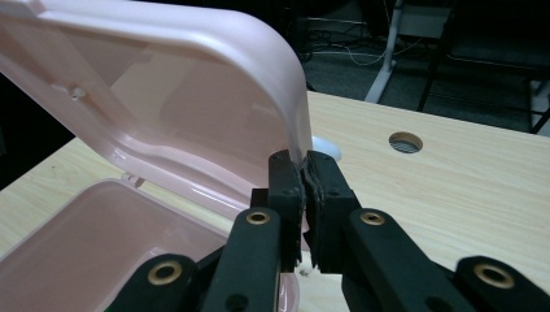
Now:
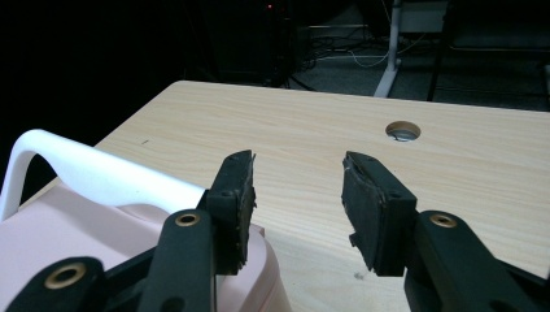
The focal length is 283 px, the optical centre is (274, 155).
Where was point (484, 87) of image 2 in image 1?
[473, 97]
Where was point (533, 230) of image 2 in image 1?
[525, 252]
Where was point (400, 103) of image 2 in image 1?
[404, 113]
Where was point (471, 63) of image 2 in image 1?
[462, 71]
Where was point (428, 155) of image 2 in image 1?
[430, 169]
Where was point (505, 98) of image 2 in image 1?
[491, 109]
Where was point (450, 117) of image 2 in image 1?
[452, 133]
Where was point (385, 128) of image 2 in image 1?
[389, 137]
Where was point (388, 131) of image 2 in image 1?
[391, 141]
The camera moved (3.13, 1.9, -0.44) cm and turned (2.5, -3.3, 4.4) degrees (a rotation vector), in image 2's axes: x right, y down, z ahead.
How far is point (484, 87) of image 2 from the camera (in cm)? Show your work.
Same point in image 1: (473, 97)
Lens distortion: small
With the camera's turn undone = (473, 97) rotated by (-2.5, 3.3, -4.4) degrees = (492, 91)
Parallax in x = 492 - 484 = 8 px, too small to triangulate
Depth ~ 144.4 cm
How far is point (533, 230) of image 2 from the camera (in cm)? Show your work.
Same point in image 1: (525, 252)
Lens distortion: small
With the camera's turn undone = (525, 252) rotated by (-2.5, 3.3, -4.4) degrees = (568, 250)
Parallax in x = 568 - 533 = 35 px
Pixels from centre = 568 - 274 = 294 px
Depth = (focal length * move right - pixels from centre * move ahead) / parallax = (283 * 3.13 - 294 * (-0.44)) / 35 = (885.79 - (-129.36)) / 35 = 1015.15 / 35 = 29.0 cm
